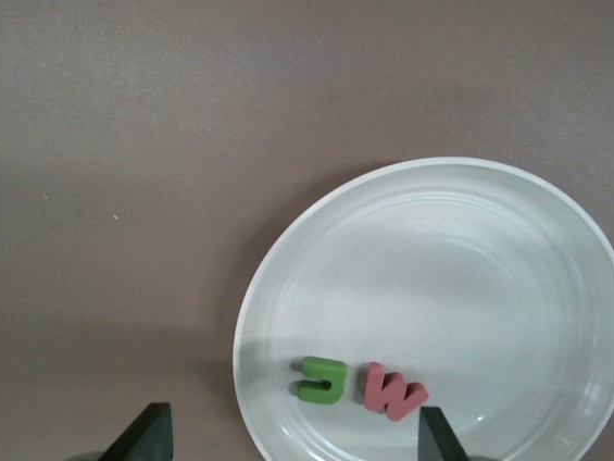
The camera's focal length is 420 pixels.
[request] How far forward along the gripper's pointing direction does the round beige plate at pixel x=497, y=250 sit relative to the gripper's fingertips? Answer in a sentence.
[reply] For the fingertips to be even with the round beige plate at pixel x=497, y=250, the arm must advance 2 inches.
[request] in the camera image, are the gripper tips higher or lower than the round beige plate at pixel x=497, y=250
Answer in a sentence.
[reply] In the camera image, the gripper tips appear lower than the round beige plate at pixel x=497, y=250.
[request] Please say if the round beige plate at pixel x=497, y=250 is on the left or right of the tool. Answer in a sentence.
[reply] Horizontally, the round beige plate at pixel x=497, y=250 is offset from the gripper to the right.
